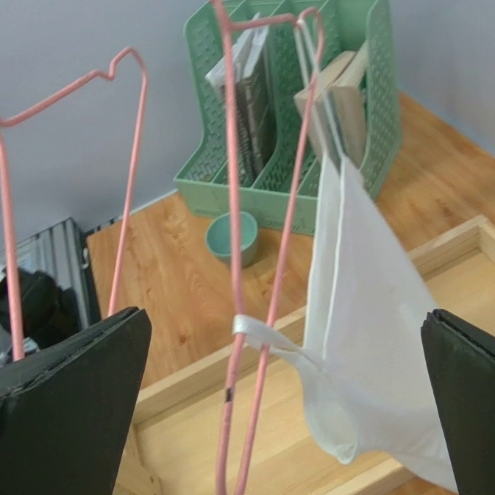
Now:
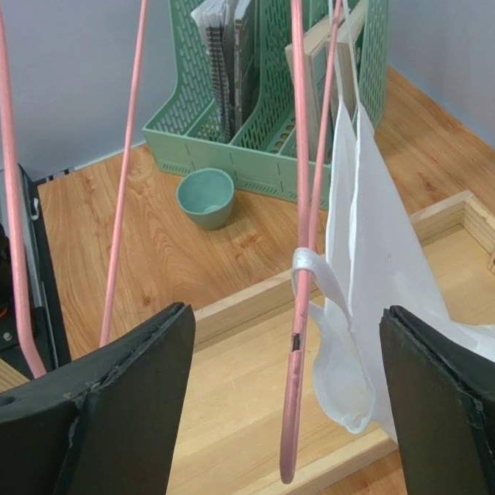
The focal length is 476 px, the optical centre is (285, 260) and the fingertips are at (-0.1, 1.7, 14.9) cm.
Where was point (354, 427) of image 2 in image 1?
[346, 458]
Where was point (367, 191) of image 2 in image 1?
[356, 227]
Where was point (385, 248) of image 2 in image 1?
[387, 281]
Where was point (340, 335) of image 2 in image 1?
[318, 374]
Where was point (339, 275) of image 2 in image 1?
[319, 318]
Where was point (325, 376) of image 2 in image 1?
[316, 410]
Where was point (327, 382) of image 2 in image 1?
[319, 416]
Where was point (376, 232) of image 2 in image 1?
[374, 266]
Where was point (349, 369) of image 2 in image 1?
[334, 403]
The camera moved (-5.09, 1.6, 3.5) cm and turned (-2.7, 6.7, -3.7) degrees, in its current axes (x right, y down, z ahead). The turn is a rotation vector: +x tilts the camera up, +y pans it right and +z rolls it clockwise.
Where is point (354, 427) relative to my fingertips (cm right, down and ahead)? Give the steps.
Match in image 1: (346, 458)
Lens distortion: small
With the camera's turn undone = (346, 458) rotated by (2.7, -6.7, 3.7) degrees = (278, 433)
Shift in x = 278 - 354 = -76 px
Pixels from centre = 278 - 285 = -7 px
Depth = (focal length * move right - pixels from centre * move ahead) / shift = (476 * (-5.09) - (-7) * 3.5) / (-76) = (-2422.84 - (-24.5)) / (-76) = -2398.34 / (-76) = 31.6 cm
Right of the camera = (x - centre x) * depth / focal length = (354 - 285) * 31.6 / 476 = 4.6 cm
Down from the camera = (y - centre y) * depth / focal length = (427 - 260) * 31.6 / 476 = 11.1 cm
From the fingertips = (right, down, depth) - fingertips = (4.6, 11.1, 31.6) - (-0.1, 1.7, 14.9) = (4.7, 9.4, 16.7) cm
Between the fingers? no
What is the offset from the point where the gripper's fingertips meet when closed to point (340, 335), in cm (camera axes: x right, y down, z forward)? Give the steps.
Match in image 1: (318, 374)
Lens distortion: small
With the camera's turn undone = (318, 374) rotated by (2.7, -6.7, 3.7) degrees = (256, 351)
Shift in x = 256 - 340 = -84 px
Pixels from centre = 256 - 285 = -29 px
Depth = (focal length * move right - pixels from centre * move ahead) / shift = (476 * (-5.09) - (-29) * 3.5) / (-84) = (-2422.84 - (-101.5)) / (-84) = -2321.34 / (-84) = 27.6 cm
Right of the camera = (x - centre x) * depth / focal length = (340 - 285) * 27.6 / 476 = 3.2 cm
Down from the camera = (y - centre y) * depth / focal length = (335 - 260) * 27.6 / 476 = 4.3 cm
From the fingertips = (right, down, depth) - fingertips = (3.2, 4.3, 27.6) - (-0.1, 1.7, 14.9) = (3.3, 2.6, 12.7) cm
Between the fingers? no
